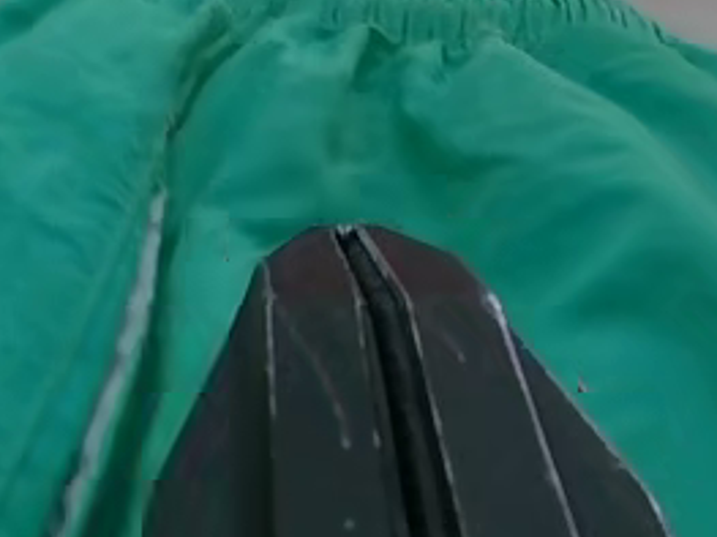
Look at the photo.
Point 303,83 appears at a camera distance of two hundred ten millimetres.
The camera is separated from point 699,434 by one hundred forty-five millimetres.
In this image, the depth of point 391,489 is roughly sixty-four millimetres.
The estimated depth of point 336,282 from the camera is seventy-nine millimetres.
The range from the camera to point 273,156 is one hundred eighty-nine millimetres.
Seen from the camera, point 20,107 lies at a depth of one hundred eighty-three millimetres.
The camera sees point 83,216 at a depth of one hundred fifty-nine millimetres.
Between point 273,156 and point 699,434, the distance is eighty-four millimetres.
